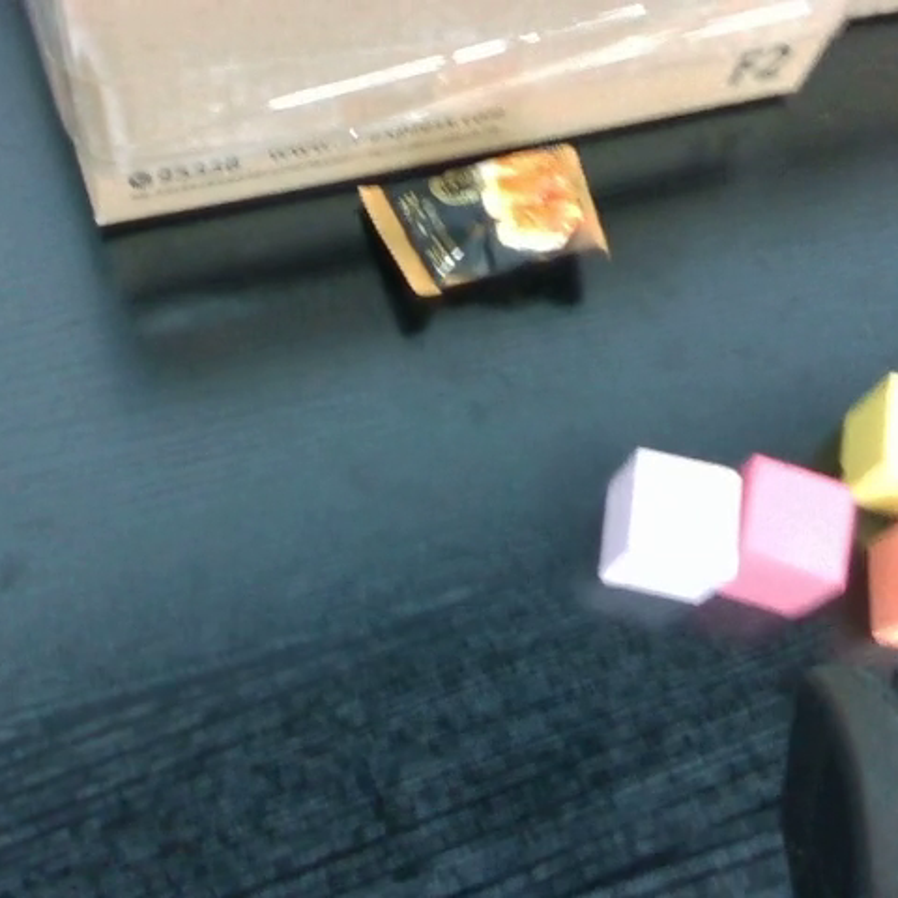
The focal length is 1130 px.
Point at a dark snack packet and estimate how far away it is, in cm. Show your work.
Location: (472, 223)
Edges: (386, 245), (587, 193)
Size in the image = sqrt((587 - 386)**2 + (245 - 193)**2) = 208 px
Real size ~ 8.3 cm
Depth = focal length * real size / size in the image = 1130 * 8.3 / 208 = 45.1 cm
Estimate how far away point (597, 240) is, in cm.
43.7
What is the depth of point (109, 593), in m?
0.364
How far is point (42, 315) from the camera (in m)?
0.401
